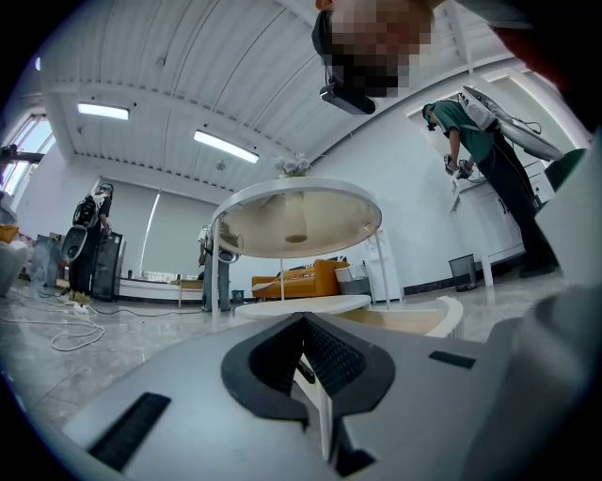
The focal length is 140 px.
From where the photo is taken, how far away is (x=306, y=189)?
9.97 inches

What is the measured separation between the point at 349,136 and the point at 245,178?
254.1cm

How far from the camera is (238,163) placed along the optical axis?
278.0cm

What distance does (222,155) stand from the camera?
2.466 m

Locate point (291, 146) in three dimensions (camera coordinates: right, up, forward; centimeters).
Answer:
(-20.2, 194.5, 257.3)

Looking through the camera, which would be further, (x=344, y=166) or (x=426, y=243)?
(x=344, y=166)

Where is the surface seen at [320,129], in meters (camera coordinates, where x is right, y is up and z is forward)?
(0.361, 2.109, 2.245)

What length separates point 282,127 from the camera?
2148 millimetres

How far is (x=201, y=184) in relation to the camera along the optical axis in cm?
298.9

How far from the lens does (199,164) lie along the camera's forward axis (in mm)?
2527

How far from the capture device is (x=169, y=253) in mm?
2399

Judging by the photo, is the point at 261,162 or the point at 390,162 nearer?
the point at 390,162

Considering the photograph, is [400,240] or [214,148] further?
[214,148]

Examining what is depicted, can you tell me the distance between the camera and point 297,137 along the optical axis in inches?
94.35

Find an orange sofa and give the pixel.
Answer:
[301, 279]

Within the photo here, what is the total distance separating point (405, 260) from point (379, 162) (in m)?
1.445

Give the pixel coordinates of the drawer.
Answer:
(414, 320)

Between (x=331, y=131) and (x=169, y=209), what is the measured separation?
3.821 m

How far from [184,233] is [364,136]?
4.104 metres
